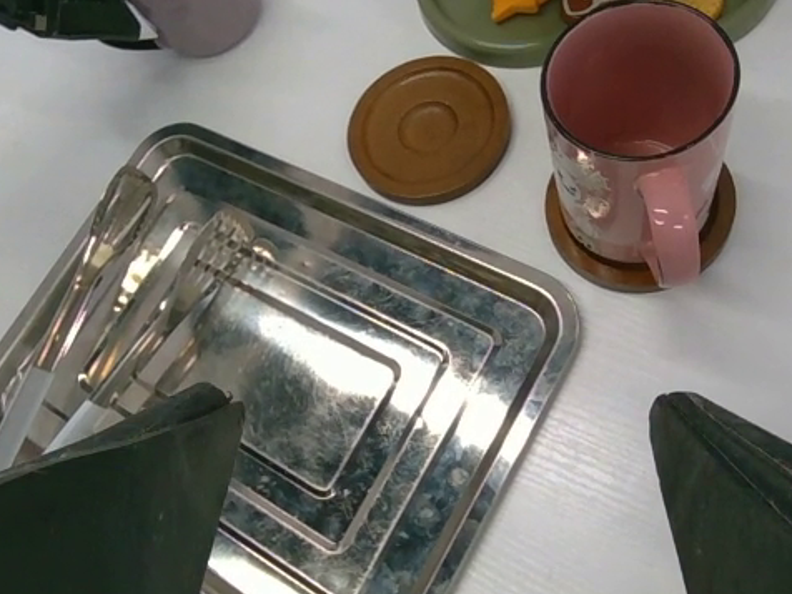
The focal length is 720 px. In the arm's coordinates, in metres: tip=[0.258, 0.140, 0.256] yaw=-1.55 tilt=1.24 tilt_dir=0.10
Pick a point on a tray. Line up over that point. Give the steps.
Tray: at (390, 341)
Where the gripper would land: (556, 507)
Offset right in the picture ≈ -0.094 m
Offset up in the picture ≈ 0.098 m
Picture right, in the arm's axes = (cos(yaw), sin(yaw)) = (cos(-1.55), sin(-1.55)) = (0.021, -1.000)
Picture up, in the arm's axes = (-sin(yaw), cos(yaw)) = (1.000, 0.021)
Move = offset right × picture right + offset up × picture up = -0.094 × (0.021, -1.000) + 0.098 × (1.000, 0.021) = (0.096, 0.096) m
New position = tip + move = (0.258, 0.140) + (0.096, 0.096) = (0.354, 0.236) m
Distance to move = √(0.096² + 0.096²) = 0.136 m
Lined up before the move (within 0.02 m)? 0.136 ≥ 0.02, so no
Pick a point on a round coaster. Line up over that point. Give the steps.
Round coaster: at (428, 125)
Where the gripper would land: (556, 507)
Offset right in the picture ≈ -0.071 m
Offset up in the picture ≈ 0.245 m
Picture right, in the arm's axes = (cos(yaw), sin(yaw)) = (cos(-1.55), sin(-1.55)) = (0.021, -1.000)
Picture up, in the arm's axes = (-sin(yaw), cos(yaw)) = (1.000, 0.021)
Move = offset right × picture right + offset up × picture up = -0.071 × (0.021, -1.000) + 0.245 × (1.000, 0.021) = (0.244, 0.076) m
New position = tip + move = (0.258, 0.140) + (0.244, 0.076) = (0.502, 0.216) m
Distance to move = √(0.244² + 0.076²) = 0.256 m
Lined up before the move (within 0.02 m)? 0.256 ≥ 0.02, so no
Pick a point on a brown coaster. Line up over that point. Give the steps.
Brown coaster: at (624, 278)
Where the gripper would land: (556, 507)
Offset right in the picture ≈ 0.046 m
Offset up in the picture ≈ 0.124 m
Picture right, in the arm's axes = (cos(yaw), sin(yaw)) = (cos(-1.55), sin(-1.55)) = (0.021, -1.000)
Picture up, in the arm's axes = (-sin(yaw), cos(yaw)) = (1.000, 0.021)
Move = offset right × picture right + offset up × picture up = 0.046 × (0.021, -1.000) + 0.124 × (1.000, 0.021) = (0.125, -0.043) m
New position = tip + move = (0.258, 0.140) + (0.125, -0.043) = (0.383, 0.097) m
Distance to move = √(0.125² + (-0.043)²) = 0.132 m
Lined up before the move (within 0.02 m)? 0.132 ≥ 0.02, so no
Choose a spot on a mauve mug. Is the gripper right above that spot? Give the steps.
Mauve mug: at (639, 80)
Where the gripper would land: (556, 507)
Offset right in the picture ≈ 0.059 m
Offset up in the picture ≈ 0.191 m
Picture right, in the arm's axes = (cos(yaw), sin(yaw)) = (cos(-1.55), sin(-1.55)) = (0.021, -1.000)
Picture up, in the arm's axes = (-sin(yaw), cos(yaw)) = (1.000, 0.021)
Move = offset right × picture right + offset up × picture up = 0.059 × (0.021, -1.000) + 0.191 × (1.000, 0.021) = (0.192, -0.055) m
New position = tip + move = (0.258, 0.140) + (0.192, -0.055) = (0.450, 0.085) m
Distance to move = √(0.192² + (-0.055)²) = 0.200 m
Lined up (within 0.02 m)? 0.200 ≥ 0.02, so no
